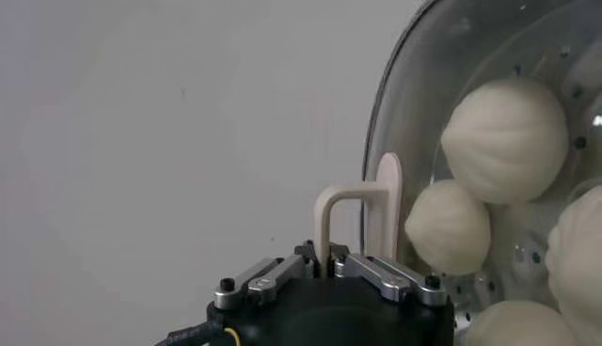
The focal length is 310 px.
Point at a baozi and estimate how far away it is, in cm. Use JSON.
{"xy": [504, 138], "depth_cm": 17.3}
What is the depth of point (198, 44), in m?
0.46
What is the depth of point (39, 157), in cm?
48.5
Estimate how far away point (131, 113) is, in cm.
47.7
